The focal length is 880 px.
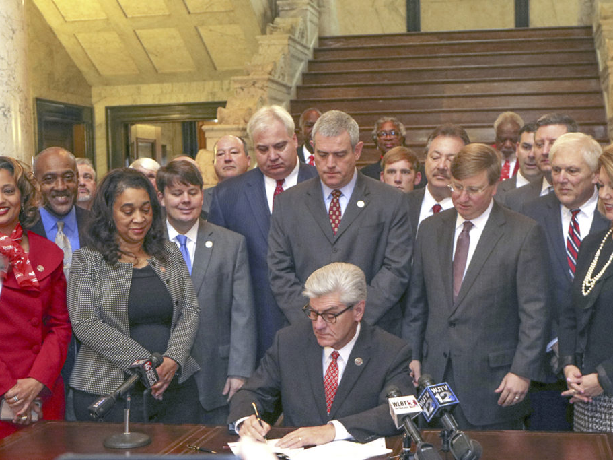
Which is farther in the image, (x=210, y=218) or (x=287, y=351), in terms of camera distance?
(x=210, y=218)

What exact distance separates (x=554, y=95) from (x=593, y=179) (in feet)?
24.6

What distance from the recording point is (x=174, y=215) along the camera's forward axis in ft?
15.1

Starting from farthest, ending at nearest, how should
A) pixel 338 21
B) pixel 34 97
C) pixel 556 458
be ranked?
pixel 338 21 > pixel 34 97 > pixel 556 458

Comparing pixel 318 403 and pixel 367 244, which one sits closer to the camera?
pixel 318 403

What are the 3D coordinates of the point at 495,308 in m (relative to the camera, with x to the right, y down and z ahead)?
(0.89, 0.37, 4.10)

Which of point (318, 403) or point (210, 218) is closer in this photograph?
point (318, 403)

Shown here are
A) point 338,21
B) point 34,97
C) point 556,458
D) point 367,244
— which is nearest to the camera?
point 556,458

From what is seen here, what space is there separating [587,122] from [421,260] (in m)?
6.95

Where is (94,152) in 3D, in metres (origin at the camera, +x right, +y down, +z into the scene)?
(-3.26, -1.19, 13.55)

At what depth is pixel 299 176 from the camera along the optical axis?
5.01 meters

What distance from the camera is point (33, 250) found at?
13.7 ft

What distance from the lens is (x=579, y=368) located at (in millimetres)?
3977

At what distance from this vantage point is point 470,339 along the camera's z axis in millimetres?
4098

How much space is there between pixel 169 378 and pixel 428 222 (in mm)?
1492

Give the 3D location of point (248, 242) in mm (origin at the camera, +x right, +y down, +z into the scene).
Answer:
(-323, 71, 4904)

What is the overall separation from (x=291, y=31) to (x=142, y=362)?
9418 millimetres

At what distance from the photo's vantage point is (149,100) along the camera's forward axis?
13.6 metres

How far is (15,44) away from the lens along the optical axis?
20.2 ft

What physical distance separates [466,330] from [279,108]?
1642 mm

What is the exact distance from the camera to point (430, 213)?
514cm

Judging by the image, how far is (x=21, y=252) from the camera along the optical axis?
4092mm

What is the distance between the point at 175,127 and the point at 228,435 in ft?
40.2
